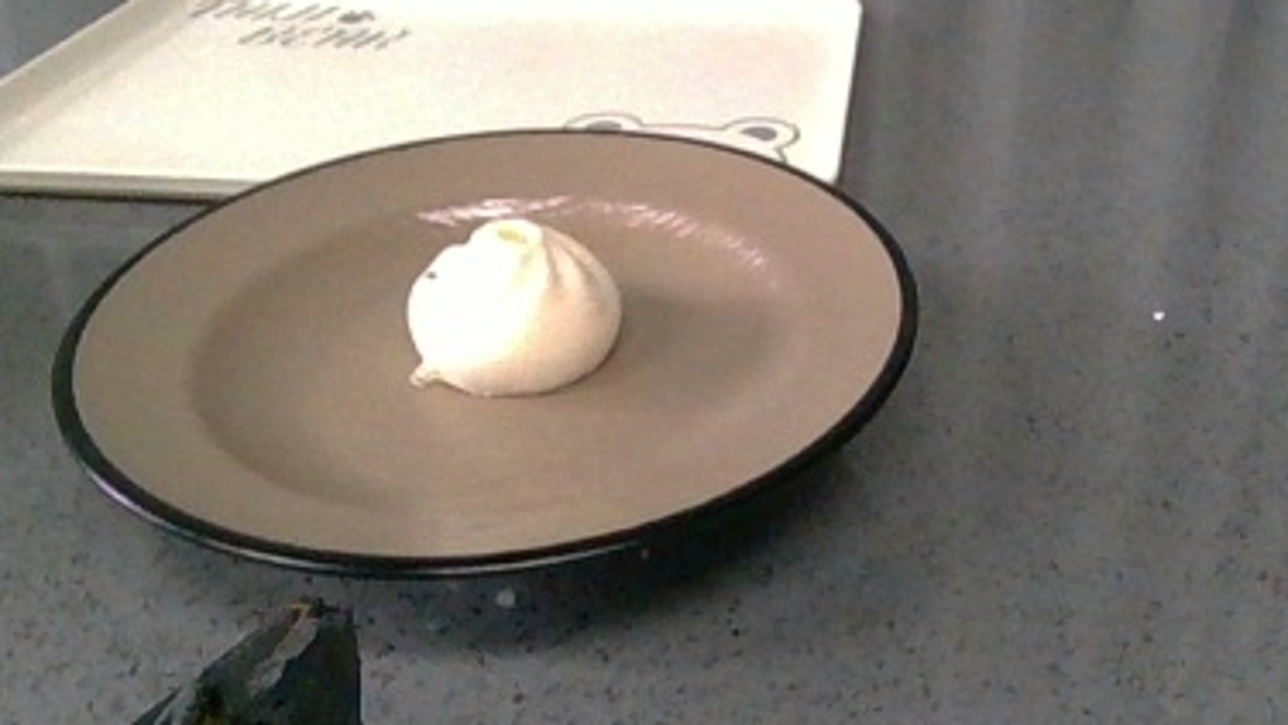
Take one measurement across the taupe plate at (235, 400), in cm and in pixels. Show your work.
Physical span ~ 21.5 cm
Edges: (55, 398), (916, 308)
Span in the image = sqrt((916 - 55)**2 + (398 - 308)**2) = 866 px
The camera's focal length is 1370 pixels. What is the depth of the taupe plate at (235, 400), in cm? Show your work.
Depth = focal length * physical span / span in the image = 1370 * 21.5 / 866 = 34.0 cm
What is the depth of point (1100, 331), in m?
0.452
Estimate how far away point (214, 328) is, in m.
0.381
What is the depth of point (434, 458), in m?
0.353
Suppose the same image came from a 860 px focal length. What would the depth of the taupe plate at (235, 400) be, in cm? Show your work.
Depth = focal length * physical span / span in the image = 860 * 21.5 / 866 = 21.4 cm
